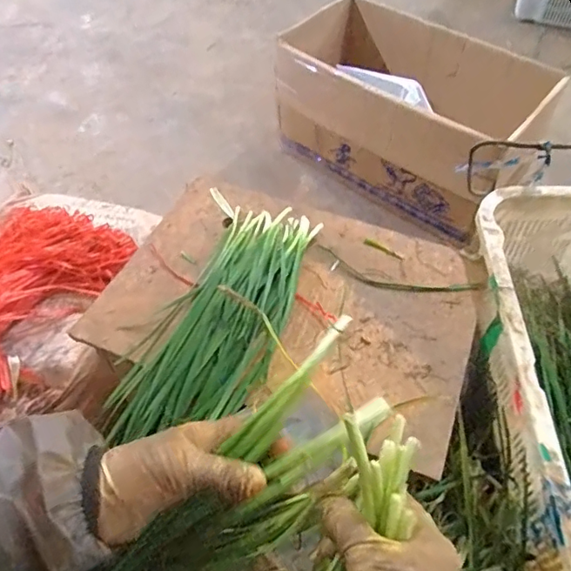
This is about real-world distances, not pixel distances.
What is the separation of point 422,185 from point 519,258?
0.35m

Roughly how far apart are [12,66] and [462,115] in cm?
155.4

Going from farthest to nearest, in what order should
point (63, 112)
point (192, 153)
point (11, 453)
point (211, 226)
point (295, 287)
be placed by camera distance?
1. point (63, 112)
2. point (192, 153)
3. point (211, 226)
4. point (295, 287)
5. point (11, 453)

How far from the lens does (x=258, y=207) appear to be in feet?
2.90

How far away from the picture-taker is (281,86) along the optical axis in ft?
4.30

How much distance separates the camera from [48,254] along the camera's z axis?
37.07 inches

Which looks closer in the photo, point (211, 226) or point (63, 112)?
point (211, 226)

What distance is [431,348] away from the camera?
694 millimetres

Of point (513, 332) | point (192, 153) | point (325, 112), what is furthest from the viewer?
point (192, 153)

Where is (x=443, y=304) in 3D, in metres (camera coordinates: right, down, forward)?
(0.231, 0.027, 0.738)

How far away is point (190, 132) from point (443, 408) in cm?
134.0

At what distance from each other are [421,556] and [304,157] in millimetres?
1217

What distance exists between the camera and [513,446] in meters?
0.69

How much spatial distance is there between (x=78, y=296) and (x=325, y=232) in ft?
1.51

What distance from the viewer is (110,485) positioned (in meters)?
0.32

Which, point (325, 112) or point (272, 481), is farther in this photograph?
point (325, 112)

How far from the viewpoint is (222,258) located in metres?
0.79

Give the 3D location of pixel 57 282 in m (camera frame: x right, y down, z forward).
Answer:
(-0.406, -0.006, 0.919)

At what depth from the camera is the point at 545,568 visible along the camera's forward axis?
1.986 feet

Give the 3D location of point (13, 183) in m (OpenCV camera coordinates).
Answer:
(-0.777, -0.293, 1.468)

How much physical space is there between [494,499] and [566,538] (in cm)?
19.3

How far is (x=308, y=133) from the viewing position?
1334 mm

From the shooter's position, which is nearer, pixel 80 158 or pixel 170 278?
pixel 170 278
